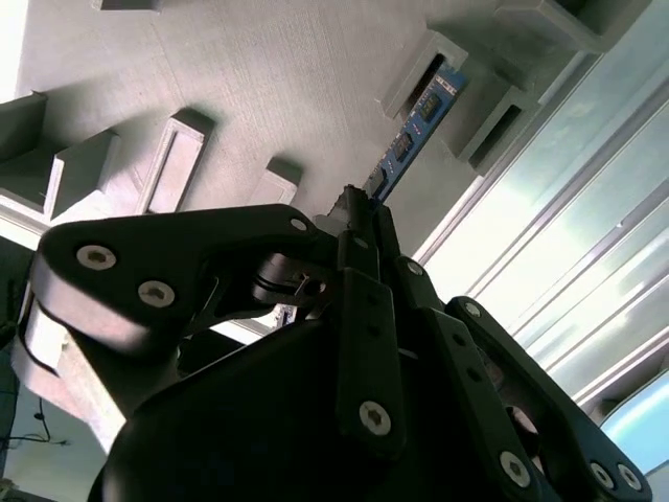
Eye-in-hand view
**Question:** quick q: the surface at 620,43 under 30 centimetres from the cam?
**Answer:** yes

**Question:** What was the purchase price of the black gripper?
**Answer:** The purchase price of the gripper cannot be determined from the photo.

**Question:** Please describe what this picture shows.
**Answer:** A black robotic gripper with metal screws holds a narrow blue circuit board over a grey surface fitted with several raised, slotted holders.

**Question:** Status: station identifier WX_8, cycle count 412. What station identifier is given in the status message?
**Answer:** The station identifier is WX_8.

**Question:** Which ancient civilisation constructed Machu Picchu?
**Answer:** The Inca civilisation.

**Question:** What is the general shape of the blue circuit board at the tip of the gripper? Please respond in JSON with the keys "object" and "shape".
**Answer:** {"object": "blue circuit board", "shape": "long, thin rectangle"}

